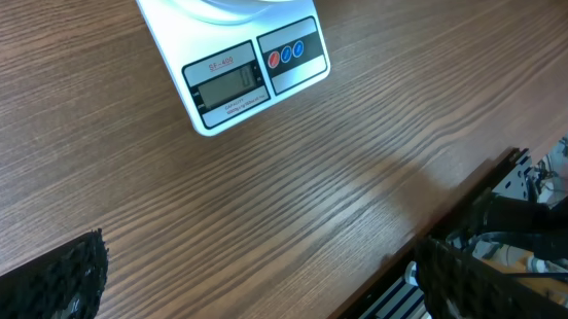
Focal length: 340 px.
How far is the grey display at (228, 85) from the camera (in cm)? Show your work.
Actual size ≈ 4.9 cm
Edge pixels: (201, 98), (252, 75)
Size in pixels = √((252 - 201)² + (98 - 75)²) = 56 px
Distance = focal length · actual size / size in pixels = 340 · 4.9 / 56 = 29.8 cm
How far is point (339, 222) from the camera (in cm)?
36.5
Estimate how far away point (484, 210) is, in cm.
44.3
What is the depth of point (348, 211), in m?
0.371
